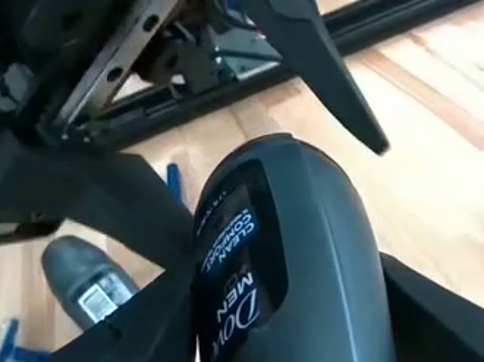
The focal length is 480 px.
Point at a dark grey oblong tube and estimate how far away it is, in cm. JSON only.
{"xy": [285, 309], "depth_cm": 7.6}
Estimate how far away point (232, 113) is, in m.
0.473
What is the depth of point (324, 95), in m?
0.118
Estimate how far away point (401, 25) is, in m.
0.494
